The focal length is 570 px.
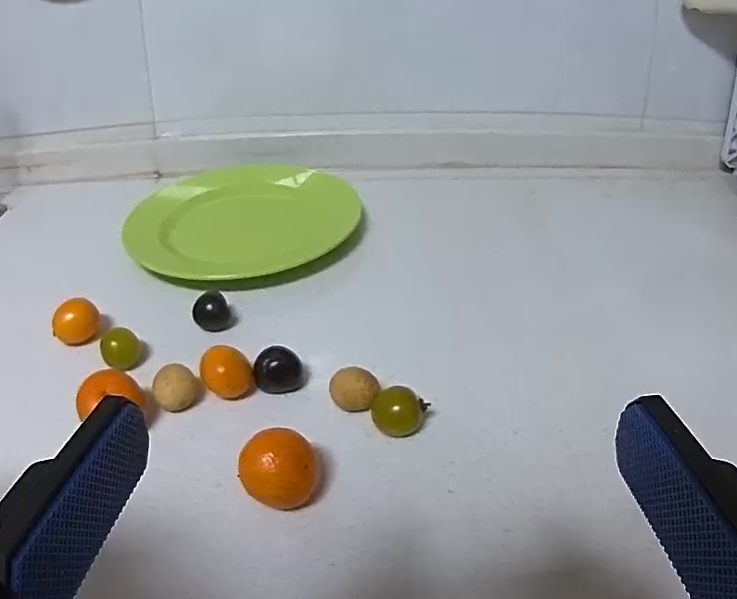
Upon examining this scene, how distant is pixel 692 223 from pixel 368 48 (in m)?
0.390

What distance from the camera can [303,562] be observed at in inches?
9.83

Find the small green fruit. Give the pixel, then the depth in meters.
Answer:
(398, 410), 0.305 meters

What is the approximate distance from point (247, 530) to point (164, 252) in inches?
10.94

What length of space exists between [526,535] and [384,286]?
0.766 ft

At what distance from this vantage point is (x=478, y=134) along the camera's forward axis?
0.612m

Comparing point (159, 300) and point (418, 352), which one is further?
point (159, 300)

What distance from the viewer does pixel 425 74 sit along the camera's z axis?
58.7cm

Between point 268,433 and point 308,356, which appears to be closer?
point 268,433

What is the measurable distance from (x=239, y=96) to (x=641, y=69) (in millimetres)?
469

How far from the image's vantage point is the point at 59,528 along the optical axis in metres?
0.076

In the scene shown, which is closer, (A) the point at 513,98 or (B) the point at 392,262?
(B) the point at 392,262

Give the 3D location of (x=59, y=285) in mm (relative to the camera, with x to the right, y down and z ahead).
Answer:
(-266, -6, 443)

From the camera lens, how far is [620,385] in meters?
0.341

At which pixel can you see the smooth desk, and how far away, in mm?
(560,334), 387 mm

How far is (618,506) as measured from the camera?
0.868 feet

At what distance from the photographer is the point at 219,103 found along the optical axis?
601 mm

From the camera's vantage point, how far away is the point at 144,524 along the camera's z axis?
26.2 centimetres

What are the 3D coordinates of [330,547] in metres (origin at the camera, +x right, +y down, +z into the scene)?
(-0.018, 0.120, 0.257)
